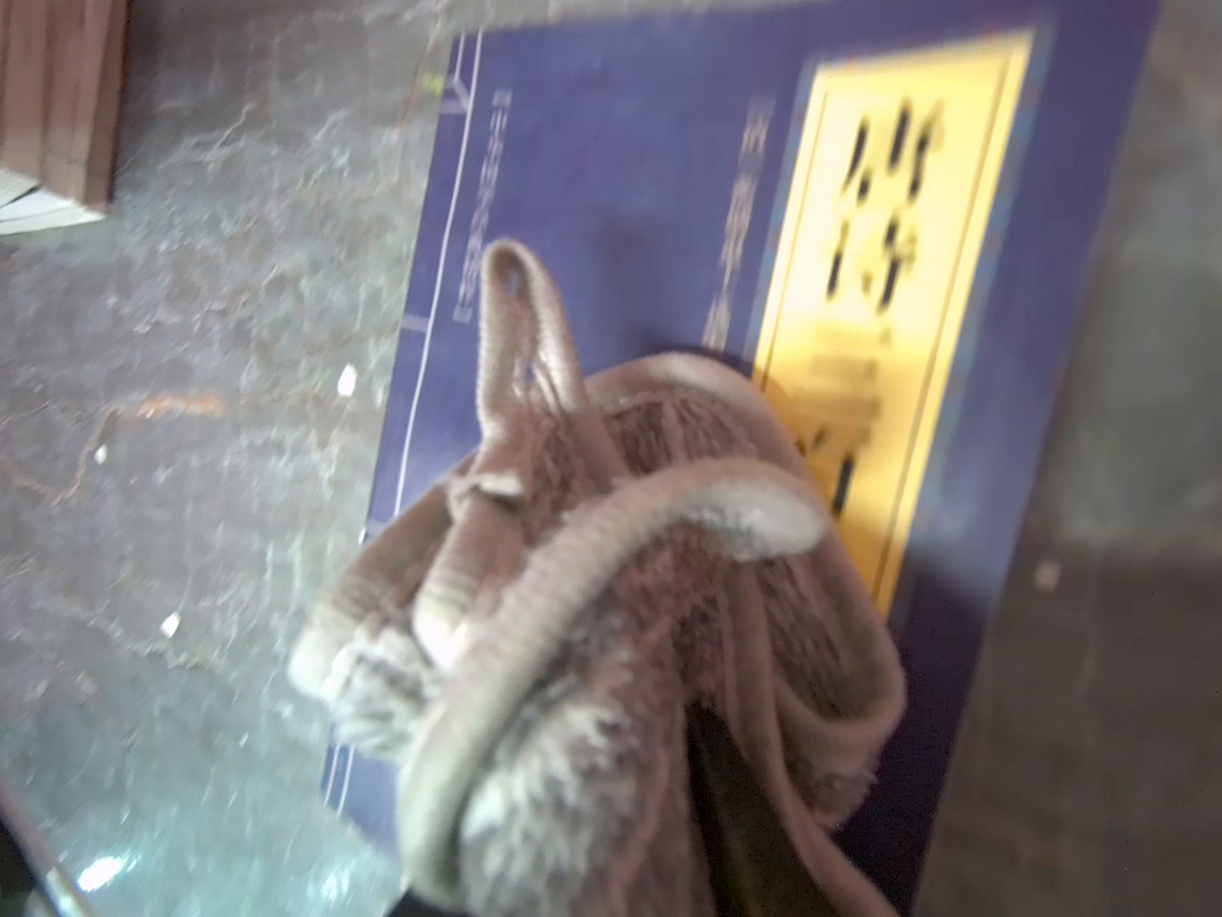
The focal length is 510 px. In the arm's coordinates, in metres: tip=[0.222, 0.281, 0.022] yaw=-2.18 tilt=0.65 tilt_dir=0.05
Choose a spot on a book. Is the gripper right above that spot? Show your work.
Book: pixel (810, 192)
Where the gripper would land: (649, 706)
Error right in the picture ≈ 0.035 m
Error up in the picture ≈ 0.094 m
Picture right, in the arm's axes = (cos(yaw), sin(yaw)) = (cos(-2.18), sin(-2.18)) = (-0.572, -0.820)
Picture up, in the arm's axes = (-sin(yaw), cos(yaw)) = (0.820, -0.572)
Move = error right × picture right + error up × picture up = 0.035 × (-0.572, -0.820) + 0.094 × (0.820, -0.572) = (0.057, -0.082) m
New position = tip + move = (0.222, 0.281) + (0.057, -0.082) = (0.279, 0.199) m
Distance to move = √(0.057² + (-0.082)²) = 0.100 m
Lined up (within 0.02 m)? 0.100 ≥ 0.02, so no
